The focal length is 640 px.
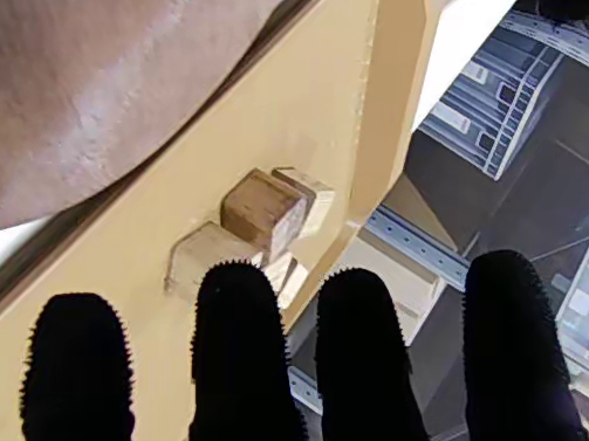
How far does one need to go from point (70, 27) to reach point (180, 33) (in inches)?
1.68

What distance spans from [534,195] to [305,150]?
36.1 centimetres

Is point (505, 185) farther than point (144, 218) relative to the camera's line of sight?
Yes

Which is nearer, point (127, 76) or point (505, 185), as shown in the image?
point (127, 76)

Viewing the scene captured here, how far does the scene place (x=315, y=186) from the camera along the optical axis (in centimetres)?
34.4

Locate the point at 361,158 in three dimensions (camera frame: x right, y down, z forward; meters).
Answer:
(0.044, -0.040, 0.425)

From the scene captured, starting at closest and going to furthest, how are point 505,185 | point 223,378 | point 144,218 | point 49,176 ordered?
point 223,378 → point 49,176 → point 144,218 → point 505,185

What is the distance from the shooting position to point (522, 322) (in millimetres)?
107

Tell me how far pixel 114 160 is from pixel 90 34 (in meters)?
0.040

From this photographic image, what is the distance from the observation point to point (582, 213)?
2.007 ft

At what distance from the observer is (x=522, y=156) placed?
0.638m

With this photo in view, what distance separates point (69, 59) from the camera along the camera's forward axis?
0.507 feet

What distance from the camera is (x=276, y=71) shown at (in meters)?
0.268

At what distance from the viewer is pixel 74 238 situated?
191 mm

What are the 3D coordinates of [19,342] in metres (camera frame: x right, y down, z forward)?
(-0.090, 0.040, 0.204)

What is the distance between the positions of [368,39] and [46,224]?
215 mm

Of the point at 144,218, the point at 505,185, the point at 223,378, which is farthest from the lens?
the point at 505,185

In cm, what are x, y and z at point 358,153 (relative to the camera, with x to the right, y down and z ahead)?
(4.2, -4.2, 42.3)

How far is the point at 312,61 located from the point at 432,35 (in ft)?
0.314

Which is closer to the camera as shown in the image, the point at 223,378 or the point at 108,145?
the point at 223,378

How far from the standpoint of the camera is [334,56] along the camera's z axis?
1.037ft

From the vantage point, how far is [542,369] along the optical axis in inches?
4.02

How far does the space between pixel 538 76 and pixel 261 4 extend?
511 mm
